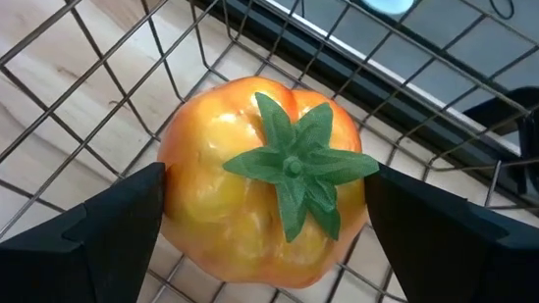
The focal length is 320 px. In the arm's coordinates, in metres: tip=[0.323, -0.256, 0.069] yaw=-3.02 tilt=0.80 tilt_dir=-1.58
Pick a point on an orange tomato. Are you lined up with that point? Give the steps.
Orange tomato: at (267, 181)
Going straight down, the gripper lands at: (274, 180)
Error right in the image ≈ -0.005 m
Error up in the image ≈ -0.004 m
Image right, in the arm's axes = (cos(yaw), sin(yaw)) = (cos(-3.02), sin(-3.02)) = (-0.993, -0.121)
Image up, in the arm's axes = (-sin(yaw), cos(yaw)) = (0.121, -0.993)
Move = error right × image right + error up × image up = -0.005 × (-0.993, -0.121) + (-0.004) × (0.121, -0.993) = (0.004, 0.005) m
Target = tip + move = (0.323, -0.256) + (0.004, 0.005) = (0.327, -0.251) m
Length of the move = √(0.004² + 0.005²) = 0.006 m
Lined up (within 0.02 m)? 0.006 < 0.02, so yes
